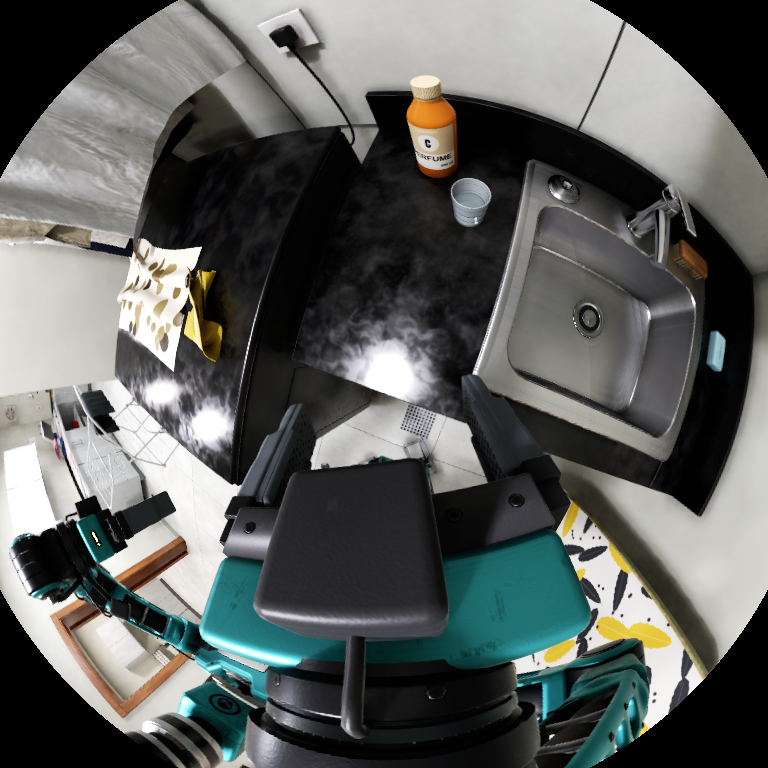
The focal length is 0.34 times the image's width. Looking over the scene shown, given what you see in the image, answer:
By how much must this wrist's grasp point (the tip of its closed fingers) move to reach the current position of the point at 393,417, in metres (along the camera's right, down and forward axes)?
(0.047, 0.153, 1.158)

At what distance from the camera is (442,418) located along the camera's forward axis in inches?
49.46

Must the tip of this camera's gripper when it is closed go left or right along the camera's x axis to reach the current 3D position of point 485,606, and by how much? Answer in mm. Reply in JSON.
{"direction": "right", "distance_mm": 20}

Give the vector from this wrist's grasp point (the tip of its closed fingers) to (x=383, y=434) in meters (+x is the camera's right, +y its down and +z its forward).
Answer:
(-0.003, 0.245, 1.180)

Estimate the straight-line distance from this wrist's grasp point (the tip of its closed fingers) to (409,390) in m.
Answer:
0.27

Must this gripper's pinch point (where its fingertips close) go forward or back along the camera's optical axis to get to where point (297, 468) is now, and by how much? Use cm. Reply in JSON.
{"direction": "back", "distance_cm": 3.0}

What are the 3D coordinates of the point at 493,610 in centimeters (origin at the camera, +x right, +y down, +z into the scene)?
(2.2, 4.6, 3.6)

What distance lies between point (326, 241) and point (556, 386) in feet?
1.88

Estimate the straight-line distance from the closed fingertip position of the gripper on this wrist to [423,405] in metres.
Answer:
0.27

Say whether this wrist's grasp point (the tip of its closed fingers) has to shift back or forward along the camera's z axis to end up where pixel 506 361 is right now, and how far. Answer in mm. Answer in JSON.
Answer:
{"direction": "forward", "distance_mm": 218}

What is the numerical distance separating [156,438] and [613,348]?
3323mm

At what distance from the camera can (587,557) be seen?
0.39m

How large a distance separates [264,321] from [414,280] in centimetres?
25.1

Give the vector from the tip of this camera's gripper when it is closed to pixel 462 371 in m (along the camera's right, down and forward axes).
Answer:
(0.122, -0.035, 0.239)

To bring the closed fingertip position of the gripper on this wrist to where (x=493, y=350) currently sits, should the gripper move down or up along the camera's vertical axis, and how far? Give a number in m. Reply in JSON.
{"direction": "up", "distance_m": 0.067}

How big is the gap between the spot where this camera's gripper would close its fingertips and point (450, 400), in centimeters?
27.0

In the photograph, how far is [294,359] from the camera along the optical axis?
18.34 inches

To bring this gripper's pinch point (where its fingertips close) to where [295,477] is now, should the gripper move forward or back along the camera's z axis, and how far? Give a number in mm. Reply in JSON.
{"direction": "back", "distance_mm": 103}

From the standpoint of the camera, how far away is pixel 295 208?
1.092ft

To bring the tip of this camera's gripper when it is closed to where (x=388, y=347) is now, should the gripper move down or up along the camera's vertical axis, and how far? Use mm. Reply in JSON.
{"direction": "up", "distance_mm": 74}
